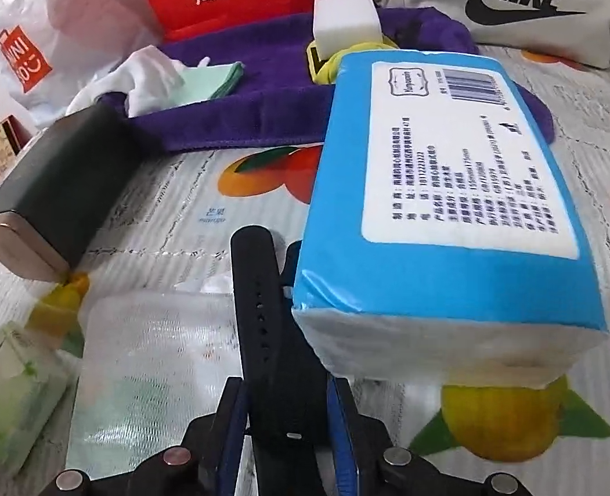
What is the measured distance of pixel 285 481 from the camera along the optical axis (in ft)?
0.328

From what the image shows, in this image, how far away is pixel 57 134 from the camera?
8.15 inches

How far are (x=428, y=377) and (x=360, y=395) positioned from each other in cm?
2.6

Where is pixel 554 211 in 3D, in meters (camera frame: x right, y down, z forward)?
(0.074, -0.013, 0.088)

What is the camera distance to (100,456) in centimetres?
11.9

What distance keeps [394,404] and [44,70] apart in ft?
1.701

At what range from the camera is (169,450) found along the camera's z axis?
71mm

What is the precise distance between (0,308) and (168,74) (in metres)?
0.249

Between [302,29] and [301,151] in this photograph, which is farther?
[302,29]

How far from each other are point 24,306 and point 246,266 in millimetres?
176

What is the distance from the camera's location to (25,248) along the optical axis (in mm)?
167

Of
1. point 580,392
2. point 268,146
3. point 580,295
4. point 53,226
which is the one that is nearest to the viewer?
point 580,295

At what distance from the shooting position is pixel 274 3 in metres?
0.338

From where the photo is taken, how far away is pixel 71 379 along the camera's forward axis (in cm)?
14.7

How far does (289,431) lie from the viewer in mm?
109

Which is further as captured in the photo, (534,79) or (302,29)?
(302,29)

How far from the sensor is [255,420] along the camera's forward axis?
4.35 inches

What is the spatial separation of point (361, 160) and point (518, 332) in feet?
0.228

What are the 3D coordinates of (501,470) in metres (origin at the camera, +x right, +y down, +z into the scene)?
(0.069, 0.073, 0.091)

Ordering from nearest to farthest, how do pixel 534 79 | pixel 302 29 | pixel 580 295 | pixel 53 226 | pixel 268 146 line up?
pixel 580 295
pixel 53 226
pixel 268 146
pixel 534 79
pixel 302 29

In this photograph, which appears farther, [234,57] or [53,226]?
[234,57]

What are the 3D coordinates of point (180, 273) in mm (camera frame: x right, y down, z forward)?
(-64, 12, 177)

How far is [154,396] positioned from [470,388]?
0.421ft
